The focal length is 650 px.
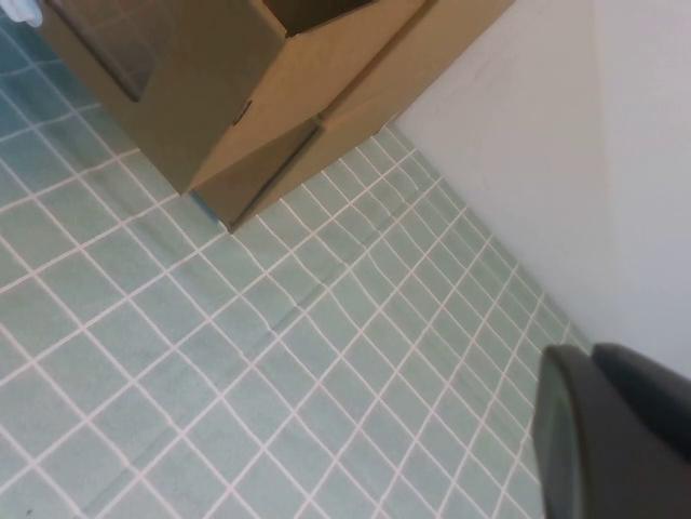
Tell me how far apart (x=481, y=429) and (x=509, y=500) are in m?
0.064

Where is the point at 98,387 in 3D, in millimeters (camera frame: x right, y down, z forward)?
(-149, 76, 413)

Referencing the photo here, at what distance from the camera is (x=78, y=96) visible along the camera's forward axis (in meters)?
0.522

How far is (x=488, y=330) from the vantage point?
698mm

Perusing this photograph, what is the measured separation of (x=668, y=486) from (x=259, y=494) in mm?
402

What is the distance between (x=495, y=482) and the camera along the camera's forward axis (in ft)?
1.912

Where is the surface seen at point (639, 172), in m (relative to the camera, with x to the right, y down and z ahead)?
(0.319, -0.099, 0.693)

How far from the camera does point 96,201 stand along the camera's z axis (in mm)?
482

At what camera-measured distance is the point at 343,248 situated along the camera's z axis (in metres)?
0.624

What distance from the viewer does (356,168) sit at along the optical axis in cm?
70.6

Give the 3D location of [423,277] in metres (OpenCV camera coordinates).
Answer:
(0.090, 0.011, 0.677)

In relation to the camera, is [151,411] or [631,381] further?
[151,411]

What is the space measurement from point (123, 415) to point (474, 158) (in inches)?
20.54

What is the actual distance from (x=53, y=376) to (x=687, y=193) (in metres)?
0.619

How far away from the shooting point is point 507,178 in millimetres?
769

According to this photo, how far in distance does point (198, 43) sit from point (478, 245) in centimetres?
53.8

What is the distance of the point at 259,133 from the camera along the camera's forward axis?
1.205 ft

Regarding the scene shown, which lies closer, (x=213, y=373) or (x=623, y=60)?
(x=213, y=373)

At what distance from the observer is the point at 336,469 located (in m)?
0.489

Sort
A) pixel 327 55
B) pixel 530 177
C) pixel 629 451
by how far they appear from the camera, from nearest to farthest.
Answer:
1. pixel 629 451
2. pixel 327 55
3. pixel 530 177

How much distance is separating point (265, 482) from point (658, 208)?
1.677ft

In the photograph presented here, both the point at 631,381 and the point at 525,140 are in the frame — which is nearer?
the point at 631,381

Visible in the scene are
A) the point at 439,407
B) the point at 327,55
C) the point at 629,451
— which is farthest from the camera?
the point at 439,407
